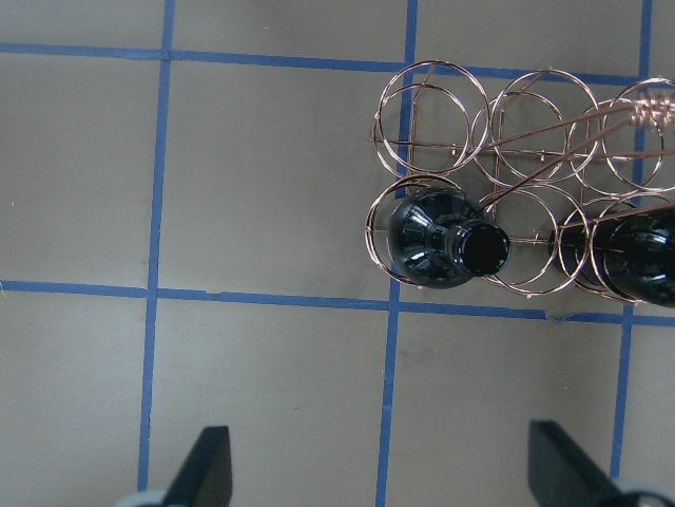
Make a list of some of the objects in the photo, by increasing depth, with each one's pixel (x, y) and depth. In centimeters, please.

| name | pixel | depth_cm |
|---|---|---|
| dark glass bottle | [438, 238] | 29.0 |
| dark glass bottle | [634, 256] | 33.9 |

